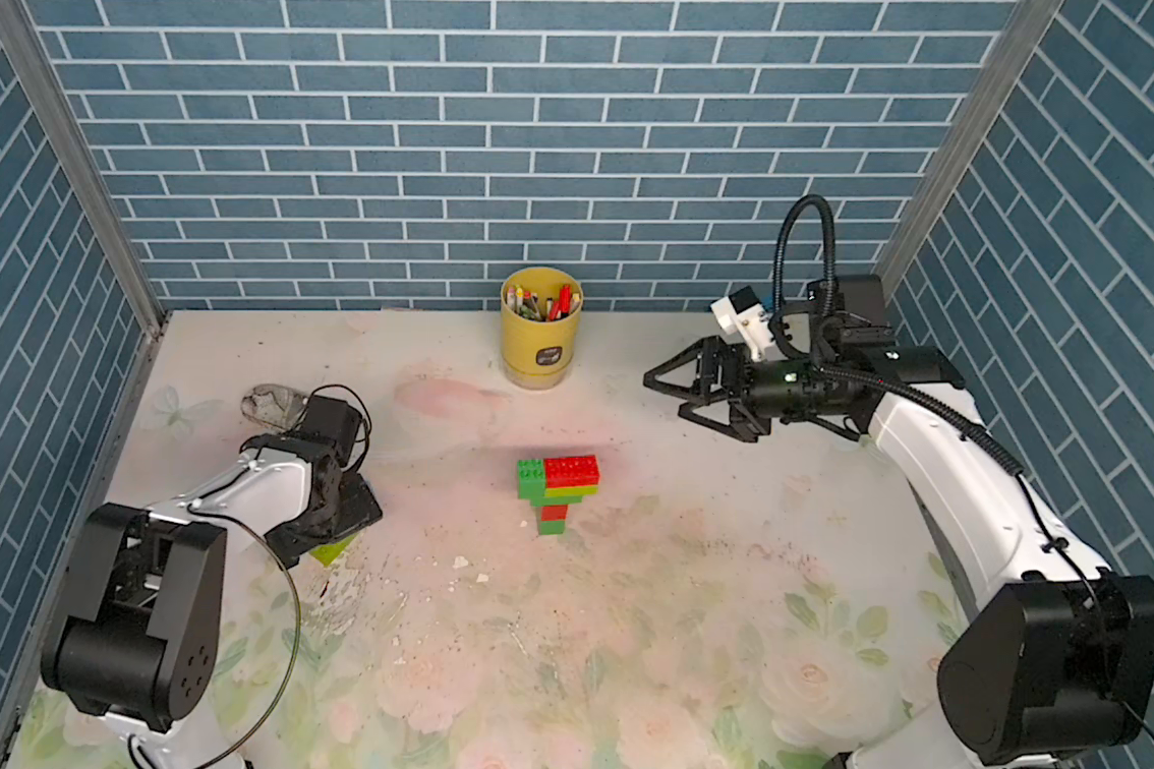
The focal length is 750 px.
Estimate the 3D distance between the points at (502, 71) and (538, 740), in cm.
80.1
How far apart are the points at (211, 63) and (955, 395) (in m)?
0.89
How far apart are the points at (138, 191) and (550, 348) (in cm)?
63.7
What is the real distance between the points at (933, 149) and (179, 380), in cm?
114.4
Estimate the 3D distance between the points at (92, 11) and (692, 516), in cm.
97.9
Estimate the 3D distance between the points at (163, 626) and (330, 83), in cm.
72.6
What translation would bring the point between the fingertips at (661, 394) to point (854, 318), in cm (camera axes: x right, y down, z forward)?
13.6, -6.9, -14.4
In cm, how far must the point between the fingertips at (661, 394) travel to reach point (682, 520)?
26.2
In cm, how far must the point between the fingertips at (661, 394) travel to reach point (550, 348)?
27.1
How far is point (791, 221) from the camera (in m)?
0.75
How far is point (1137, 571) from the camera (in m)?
0.76
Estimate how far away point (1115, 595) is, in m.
0.45
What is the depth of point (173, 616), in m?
0.48
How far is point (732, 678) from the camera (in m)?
0.87
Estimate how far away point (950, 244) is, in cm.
106.3
